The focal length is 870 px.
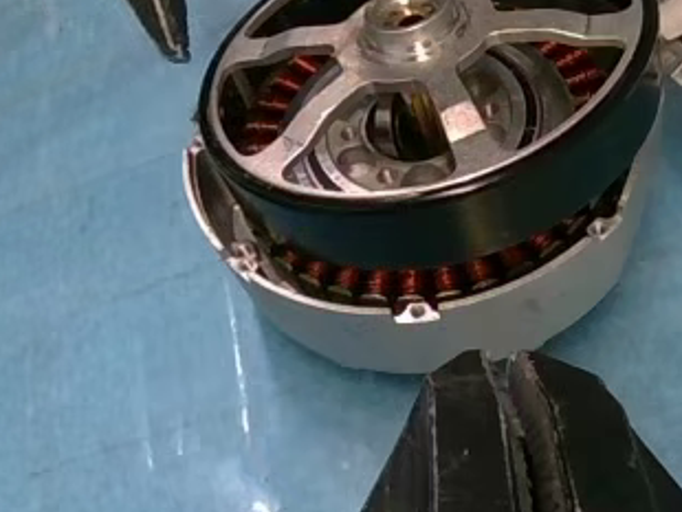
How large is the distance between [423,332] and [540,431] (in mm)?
71

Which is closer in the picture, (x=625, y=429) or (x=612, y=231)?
(x=625, y=429)

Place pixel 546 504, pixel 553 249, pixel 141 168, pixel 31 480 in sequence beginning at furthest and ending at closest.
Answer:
pixel 141 168 > pixel 31 480 > pixel 553 249 > pixel 546 504

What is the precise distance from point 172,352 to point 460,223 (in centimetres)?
7.8

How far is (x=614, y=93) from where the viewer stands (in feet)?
0.436

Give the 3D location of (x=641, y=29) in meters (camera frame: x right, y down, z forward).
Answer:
(0.049, -0.037, 0.140)

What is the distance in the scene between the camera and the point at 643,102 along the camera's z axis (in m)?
0.137

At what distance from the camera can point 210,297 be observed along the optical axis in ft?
0.614

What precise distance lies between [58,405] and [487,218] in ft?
0.336

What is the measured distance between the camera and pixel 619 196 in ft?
0.469

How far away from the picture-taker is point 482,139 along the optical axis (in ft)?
0.459

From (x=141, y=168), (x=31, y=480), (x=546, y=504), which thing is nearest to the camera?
(x=546, y=504)

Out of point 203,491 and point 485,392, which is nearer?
point 485,392

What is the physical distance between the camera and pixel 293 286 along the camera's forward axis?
151 millimetres

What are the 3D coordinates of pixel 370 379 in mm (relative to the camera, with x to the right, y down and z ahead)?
(6, 24, 168)

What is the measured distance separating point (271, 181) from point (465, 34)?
0.144ft

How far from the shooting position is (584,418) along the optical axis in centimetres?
7.4

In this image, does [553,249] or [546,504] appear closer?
[546,504]

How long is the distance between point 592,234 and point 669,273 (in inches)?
1.40

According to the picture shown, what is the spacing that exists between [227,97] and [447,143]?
1.71 inches

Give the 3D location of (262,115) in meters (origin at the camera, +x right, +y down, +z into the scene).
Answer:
(-0.014, -0.026, 0.164)

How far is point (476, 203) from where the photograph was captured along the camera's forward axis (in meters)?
0.129

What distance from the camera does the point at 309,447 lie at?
164 mm
